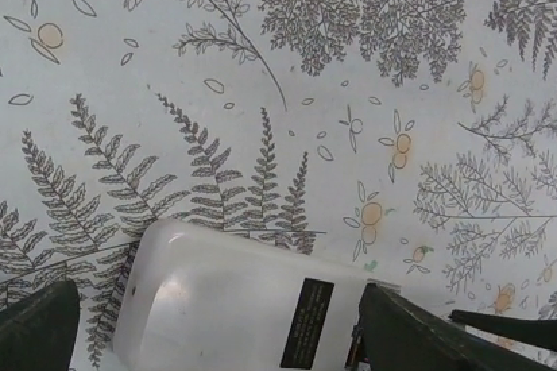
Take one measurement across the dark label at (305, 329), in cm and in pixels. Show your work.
Real span ≈ 3.6 cm
Edge pixels: (295, 367), (319, 281)
Span in pixels = √((319 − 295)² + (367 − 281)²) = 89 px
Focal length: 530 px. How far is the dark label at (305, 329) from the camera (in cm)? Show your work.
Depth = focal length × real span / span in pixels = 530 × 3.6 / 89 = 21.4 cm
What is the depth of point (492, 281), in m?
0.306
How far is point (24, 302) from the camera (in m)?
0.124
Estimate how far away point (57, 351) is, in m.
0.132
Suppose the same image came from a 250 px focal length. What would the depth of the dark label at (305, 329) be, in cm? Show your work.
Depth = focal length × real span / span in pixels = 250 × 3.6 / 89 = 10.1 cm
